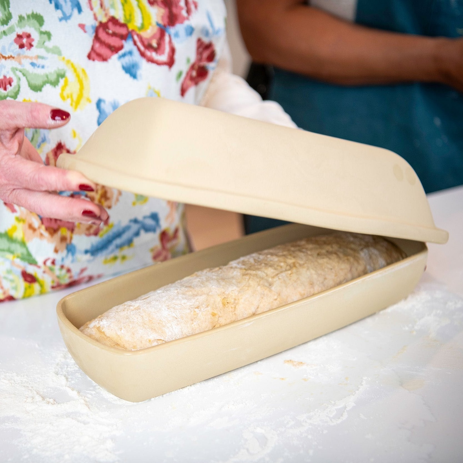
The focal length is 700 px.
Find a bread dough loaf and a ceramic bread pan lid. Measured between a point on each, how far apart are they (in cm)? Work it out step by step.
Bread dough loaf: at (242, 290), depth ≈ 64.7 cm
Ceramic bread pan lid: at (254, 169), depth ≈ 57.7 cm
Offset in the image plane ≈ 10.6 cm
Depth offset = 64.7 − 57.7 = 7.0 cm
Straight-line distance = √(offset in the image plane² + depth offset²) = √(10.6² + 7.0²) = 12.7 cm
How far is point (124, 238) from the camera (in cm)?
80.6
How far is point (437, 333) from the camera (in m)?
0.653
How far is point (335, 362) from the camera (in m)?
0.618
